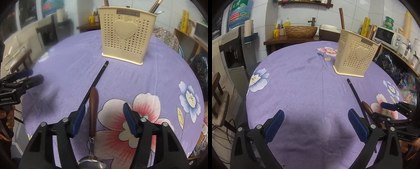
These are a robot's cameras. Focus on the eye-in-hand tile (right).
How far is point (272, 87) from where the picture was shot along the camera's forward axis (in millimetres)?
186

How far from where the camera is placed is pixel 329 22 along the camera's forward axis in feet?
2.978

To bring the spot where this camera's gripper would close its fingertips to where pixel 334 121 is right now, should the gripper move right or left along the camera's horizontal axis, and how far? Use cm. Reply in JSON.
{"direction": "right", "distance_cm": 3.6}

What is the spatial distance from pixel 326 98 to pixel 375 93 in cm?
19.7

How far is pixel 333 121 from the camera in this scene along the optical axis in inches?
5.77

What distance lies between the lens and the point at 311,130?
0.425 ft

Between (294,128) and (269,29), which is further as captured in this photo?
(269,29)

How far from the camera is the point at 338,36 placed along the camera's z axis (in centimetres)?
68.5

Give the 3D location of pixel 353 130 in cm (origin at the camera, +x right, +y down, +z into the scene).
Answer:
(7.7, 8.9, 13.4)

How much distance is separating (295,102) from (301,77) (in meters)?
0.091

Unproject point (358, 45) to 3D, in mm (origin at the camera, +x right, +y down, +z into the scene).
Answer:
(128, -126, 194)

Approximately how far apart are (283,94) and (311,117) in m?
0.084

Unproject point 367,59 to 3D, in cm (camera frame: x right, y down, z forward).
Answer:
(18.2, -9.8, 23.2)

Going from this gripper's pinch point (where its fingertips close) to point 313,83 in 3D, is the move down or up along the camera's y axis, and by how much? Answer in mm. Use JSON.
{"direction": "up", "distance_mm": 46}

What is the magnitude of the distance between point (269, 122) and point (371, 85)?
13.13 inches

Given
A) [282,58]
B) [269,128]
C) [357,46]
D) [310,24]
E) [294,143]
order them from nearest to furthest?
[269,128] < [294,143] < [357,46] < [282,58] < [310,24]

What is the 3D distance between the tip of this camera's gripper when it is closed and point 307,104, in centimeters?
4.3

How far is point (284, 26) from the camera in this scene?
0.797 m

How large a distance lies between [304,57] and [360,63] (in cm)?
22.9

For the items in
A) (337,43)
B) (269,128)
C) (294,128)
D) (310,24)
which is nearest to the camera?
(269,128)

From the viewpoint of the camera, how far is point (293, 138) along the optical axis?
0.367 ft

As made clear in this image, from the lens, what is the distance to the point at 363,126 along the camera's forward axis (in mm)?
66

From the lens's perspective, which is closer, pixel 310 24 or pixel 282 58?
pixel 282 58

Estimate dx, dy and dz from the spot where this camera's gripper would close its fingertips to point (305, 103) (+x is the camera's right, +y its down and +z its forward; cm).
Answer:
(-2.3, 0.0, 3.9)

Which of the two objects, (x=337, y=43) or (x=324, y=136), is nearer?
(x=324, y=136)

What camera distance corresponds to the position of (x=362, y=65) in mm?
251

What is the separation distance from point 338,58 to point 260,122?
28.8 centimetres
